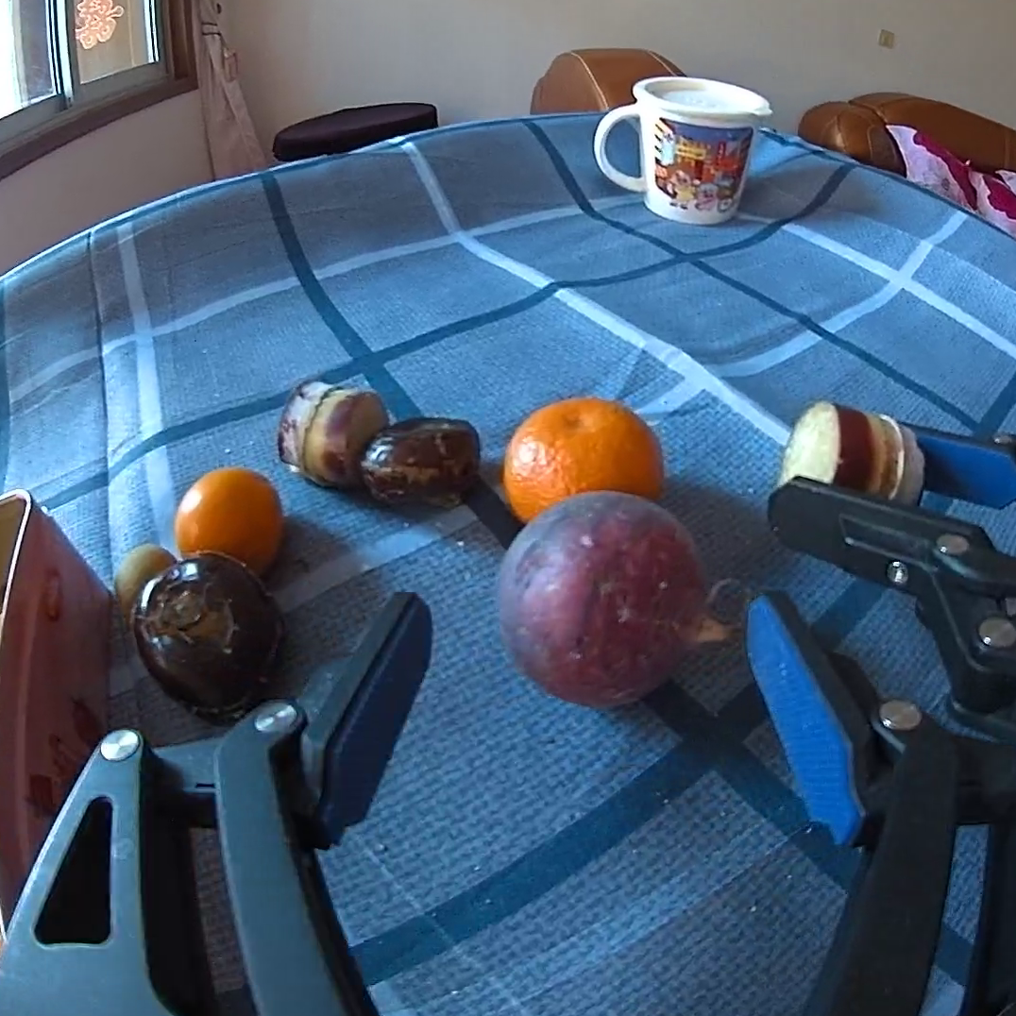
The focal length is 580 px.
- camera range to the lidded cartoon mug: 35.3 cm
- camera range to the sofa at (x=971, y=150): 204.2 cm
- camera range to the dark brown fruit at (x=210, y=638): 11.7 cm
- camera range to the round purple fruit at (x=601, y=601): 11.5 cm
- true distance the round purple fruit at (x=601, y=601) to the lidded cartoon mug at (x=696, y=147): 34.5 cm
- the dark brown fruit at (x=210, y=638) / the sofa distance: 311.2 cm
